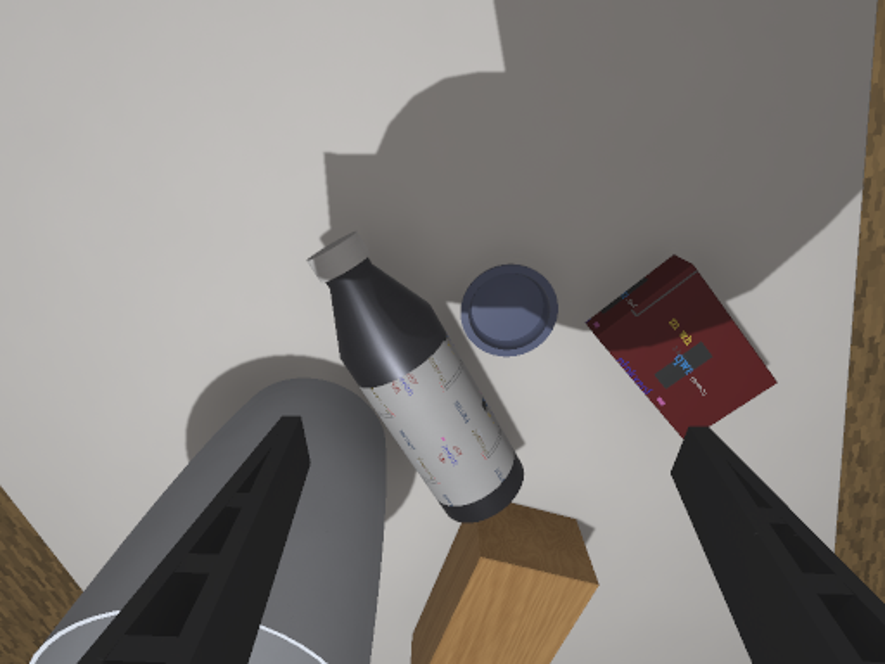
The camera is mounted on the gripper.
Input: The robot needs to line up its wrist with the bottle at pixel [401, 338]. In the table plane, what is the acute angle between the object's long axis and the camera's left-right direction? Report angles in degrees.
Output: ~62°
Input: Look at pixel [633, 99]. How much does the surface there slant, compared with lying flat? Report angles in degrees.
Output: ~0°
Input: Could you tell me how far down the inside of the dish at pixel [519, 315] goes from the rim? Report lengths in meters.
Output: ~0.008m
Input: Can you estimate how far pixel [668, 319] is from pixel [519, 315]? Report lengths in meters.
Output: ~0.083m
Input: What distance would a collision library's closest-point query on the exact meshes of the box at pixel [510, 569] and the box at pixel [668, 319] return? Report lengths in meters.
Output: ~0.100m
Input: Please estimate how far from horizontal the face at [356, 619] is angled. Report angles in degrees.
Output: ~90°
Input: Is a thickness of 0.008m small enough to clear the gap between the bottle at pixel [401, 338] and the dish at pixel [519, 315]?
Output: yes
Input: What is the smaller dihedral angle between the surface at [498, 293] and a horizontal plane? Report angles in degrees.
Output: ~0°
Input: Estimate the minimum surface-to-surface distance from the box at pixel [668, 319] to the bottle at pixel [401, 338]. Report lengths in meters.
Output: ~0.074m
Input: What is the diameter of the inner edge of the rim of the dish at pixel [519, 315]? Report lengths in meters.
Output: ~0.048m
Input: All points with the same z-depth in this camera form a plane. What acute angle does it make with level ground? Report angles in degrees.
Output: ~23°
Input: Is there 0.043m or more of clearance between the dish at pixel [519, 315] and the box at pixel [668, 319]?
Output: no
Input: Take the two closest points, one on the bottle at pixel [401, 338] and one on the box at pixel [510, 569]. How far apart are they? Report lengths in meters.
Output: ~0.026m
